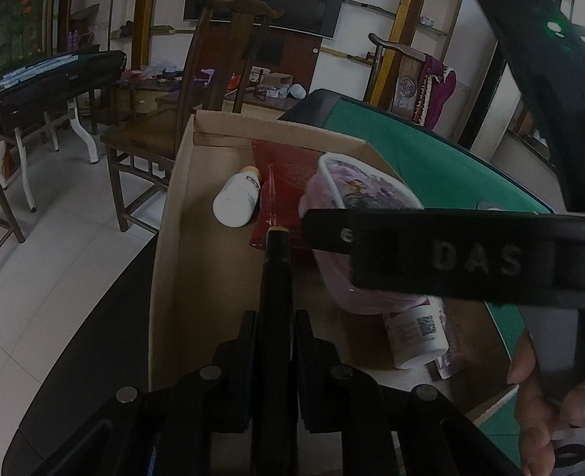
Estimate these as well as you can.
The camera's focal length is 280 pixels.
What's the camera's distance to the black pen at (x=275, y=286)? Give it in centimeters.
12.0
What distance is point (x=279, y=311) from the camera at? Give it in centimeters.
10.9
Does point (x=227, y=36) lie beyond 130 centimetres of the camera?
No.
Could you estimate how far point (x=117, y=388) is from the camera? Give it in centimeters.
10.6
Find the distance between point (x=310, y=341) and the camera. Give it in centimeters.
9.3
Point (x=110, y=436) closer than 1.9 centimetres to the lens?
No.
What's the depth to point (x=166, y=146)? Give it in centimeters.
80.9
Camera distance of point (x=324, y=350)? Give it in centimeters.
9.0
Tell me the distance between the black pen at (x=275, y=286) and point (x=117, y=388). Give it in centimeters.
10.1
